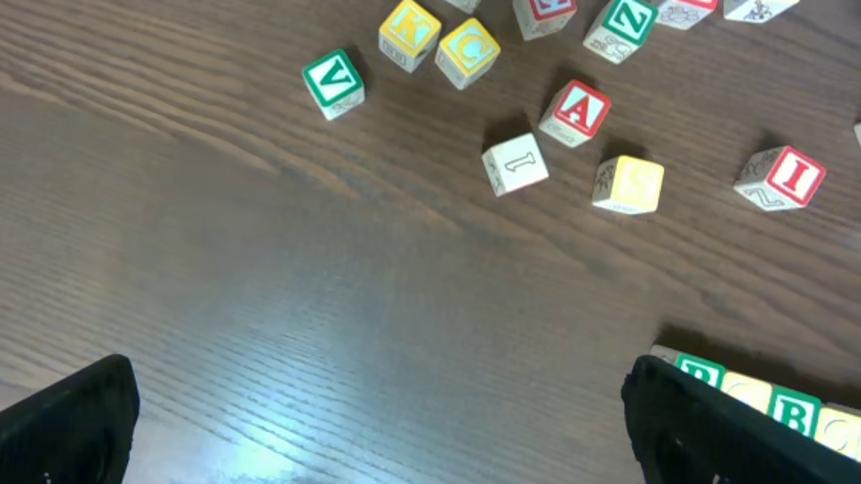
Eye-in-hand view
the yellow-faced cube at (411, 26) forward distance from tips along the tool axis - 27 centimetres
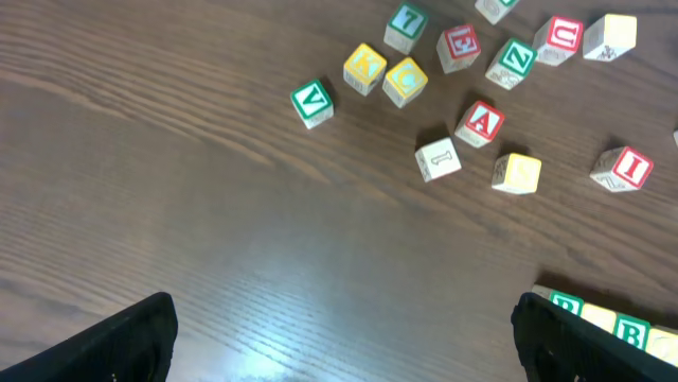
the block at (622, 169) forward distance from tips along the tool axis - 22 centimetres
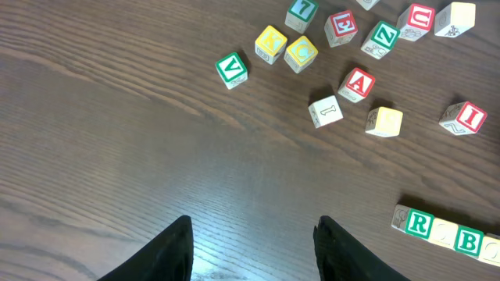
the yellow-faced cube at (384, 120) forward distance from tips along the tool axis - 22 centimetres
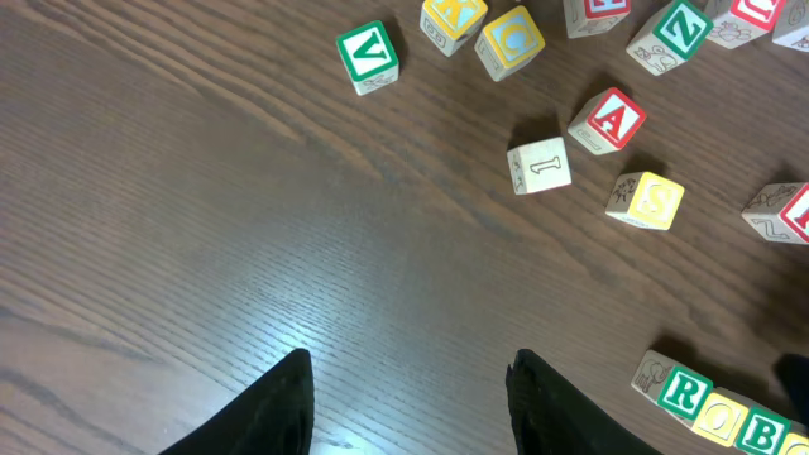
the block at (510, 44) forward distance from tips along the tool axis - 20 centimetres
